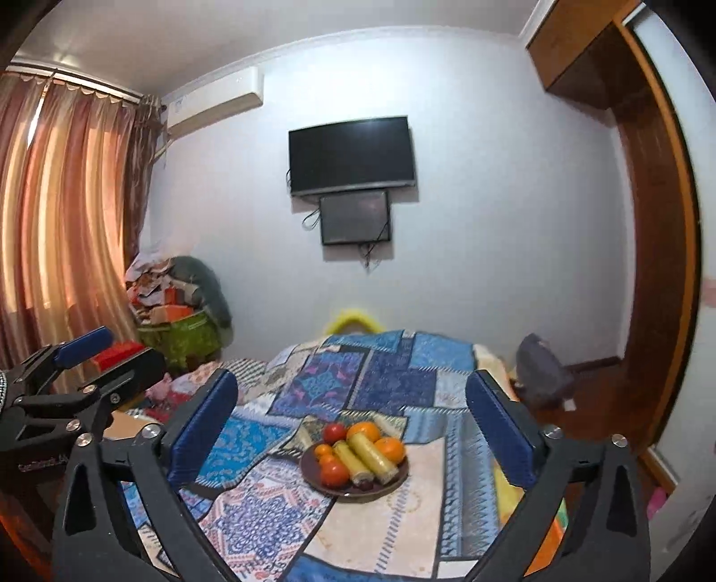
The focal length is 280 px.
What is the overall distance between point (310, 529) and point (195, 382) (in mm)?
1054

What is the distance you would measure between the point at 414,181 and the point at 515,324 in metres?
1.07

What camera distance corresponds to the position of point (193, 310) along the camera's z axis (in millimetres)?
1639

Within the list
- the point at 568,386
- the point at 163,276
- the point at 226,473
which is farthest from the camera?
the point at 163,276

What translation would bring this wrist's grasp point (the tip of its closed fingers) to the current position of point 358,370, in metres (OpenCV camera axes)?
(0.023, 0.171, 0.633)

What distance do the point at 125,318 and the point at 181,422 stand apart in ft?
6.35

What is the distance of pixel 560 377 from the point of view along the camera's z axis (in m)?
1.21

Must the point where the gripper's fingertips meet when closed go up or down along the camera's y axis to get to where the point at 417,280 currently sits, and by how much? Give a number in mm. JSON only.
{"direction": "up", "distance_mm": 136}

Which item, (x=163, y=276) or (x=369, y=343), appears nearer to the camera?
(x=369, y=343)

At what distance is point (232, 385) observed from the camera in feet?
0.35

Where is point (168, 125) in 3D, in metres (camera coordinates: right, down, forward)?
(-1.426, -1.348, 1.514)

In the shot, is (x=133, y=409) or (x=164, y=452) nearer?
(x=164, y=452)

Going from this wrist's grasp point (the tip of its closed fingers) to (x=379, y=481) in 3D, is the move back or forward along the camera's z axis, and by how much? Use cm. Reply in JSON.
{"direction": "forward", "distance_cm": 24.2}

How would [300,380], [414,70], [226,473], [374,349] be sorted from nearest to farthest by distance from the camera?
[226,473] → [300,380] → [374,349] → [414,70]

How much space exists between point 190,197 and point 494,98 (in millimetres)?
2242

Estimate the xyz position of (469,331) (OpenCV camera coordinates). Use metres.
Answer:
(0.735, 0.215, 1.588)

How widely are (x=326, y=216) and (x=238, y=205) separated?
650 mm

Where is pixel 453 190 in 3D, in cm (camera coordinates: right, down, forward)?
(59.9, -61.5, 144.7)

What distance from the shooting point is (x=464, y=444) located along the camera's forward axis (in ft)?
1.35

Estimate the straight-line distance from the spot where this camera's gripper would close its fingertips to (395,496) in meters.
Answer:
0.36

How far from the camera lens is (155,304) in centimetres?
147.6

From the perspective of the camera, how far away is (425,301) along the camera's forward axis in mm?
1598

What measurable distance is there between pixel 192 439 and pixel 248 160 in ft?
6.29

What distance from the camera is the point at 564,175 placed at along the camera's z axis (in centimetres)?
127.6

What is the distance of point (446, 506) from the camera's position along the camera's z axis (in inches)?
12.00

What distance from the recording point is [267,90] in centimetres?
148.7

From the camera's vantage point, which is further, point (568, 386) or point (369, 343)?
point (568, 386)
